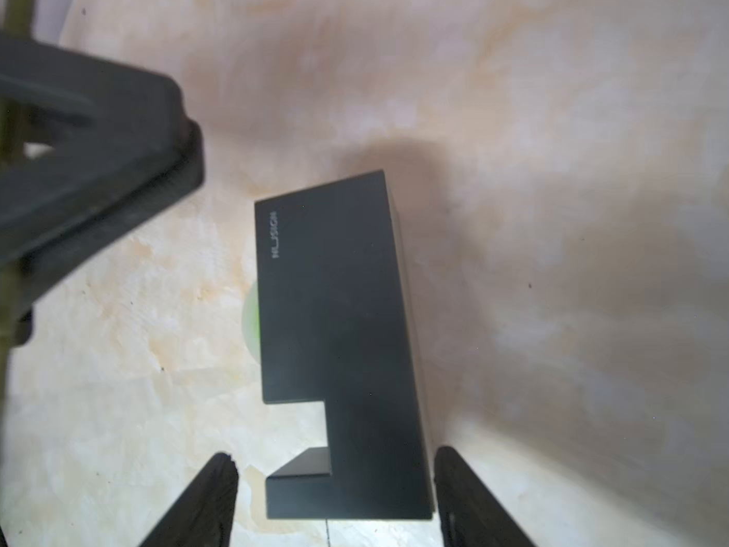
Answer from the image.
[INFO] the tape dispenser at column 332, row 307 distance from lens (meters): 0.129
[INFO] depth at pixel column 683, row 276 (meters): 0.128
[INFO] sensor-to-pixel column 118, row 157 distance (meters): 0.065
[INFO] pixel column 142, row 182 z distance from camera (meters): 0.071
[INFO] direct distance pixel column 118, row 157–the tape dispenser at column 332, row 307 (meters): 0.081
